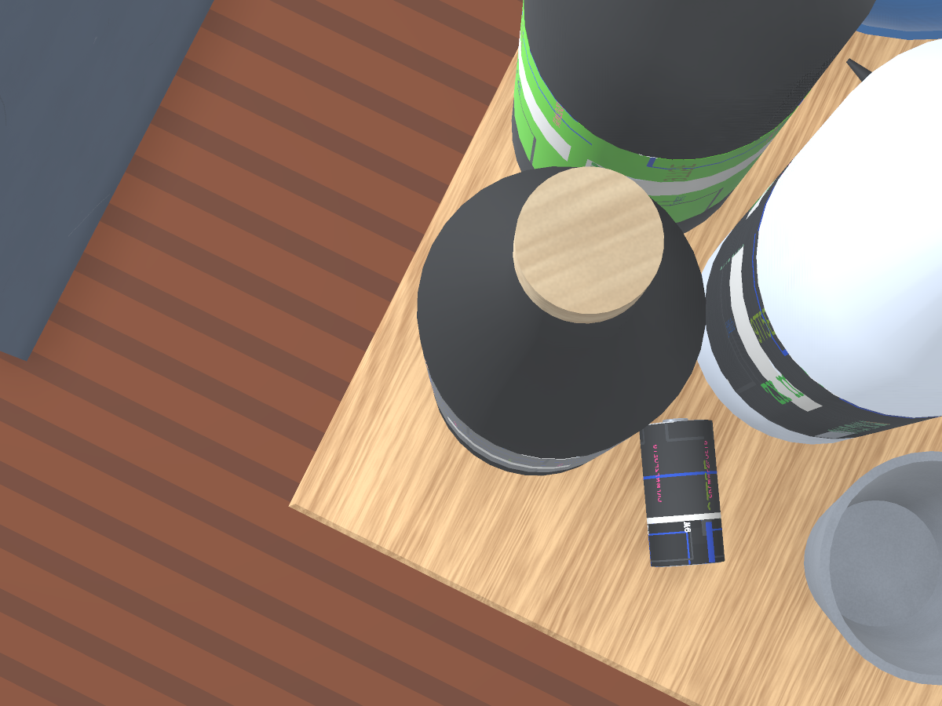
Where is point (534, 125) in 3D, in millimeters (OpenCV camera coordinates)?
(20, -72, 586)

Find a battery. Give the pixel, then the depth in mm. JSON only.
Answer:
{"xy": [681, 493], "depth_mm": 645}

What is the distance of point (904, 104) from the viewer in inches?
16.78

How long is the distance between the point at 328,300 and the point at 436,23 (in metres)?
0.220

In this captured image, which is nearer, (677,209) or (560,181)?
(560,181)

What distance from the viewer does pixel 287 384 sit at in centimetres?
135.0

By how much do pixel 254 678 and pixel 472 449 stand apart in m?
0.738

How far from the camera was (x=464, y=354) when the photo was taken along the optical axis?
46.8cm

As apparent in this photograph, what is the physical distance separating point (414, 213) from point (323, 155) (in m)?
0.079

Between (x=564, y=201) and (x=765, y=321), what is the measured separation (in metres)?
0.165

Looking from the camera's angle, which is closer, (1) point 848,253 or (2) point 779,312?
(1) point 848,253

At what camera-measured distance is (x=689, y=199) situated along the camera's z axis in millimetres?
595

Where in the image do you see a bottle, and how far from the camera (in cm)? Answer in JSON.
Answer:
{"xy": [558, 317], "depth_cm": 38.9}

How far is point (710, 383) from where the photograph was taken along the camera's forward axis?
2.194 ft

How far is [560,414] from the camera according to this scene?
0.467 meters

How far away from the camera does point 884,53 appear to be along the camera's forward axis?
2.251 ft

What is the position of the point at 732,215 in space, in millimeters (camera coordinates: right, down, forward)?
(95, -50, 680)

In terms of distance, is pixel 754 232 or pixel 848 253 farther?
pixel 754 232

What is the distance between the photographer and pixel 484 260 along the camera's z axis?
45.3 cm
